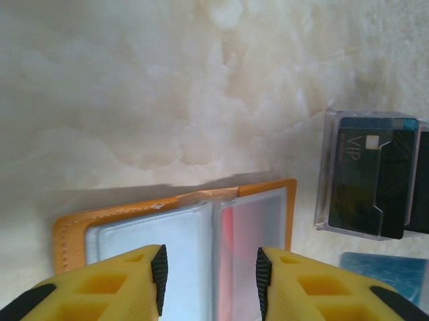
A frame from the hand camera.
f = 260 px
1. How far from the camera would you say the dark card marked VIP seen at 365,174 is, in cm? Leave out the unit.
21.2
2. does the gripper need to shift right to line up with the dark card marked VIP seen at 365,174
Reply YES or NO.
YES
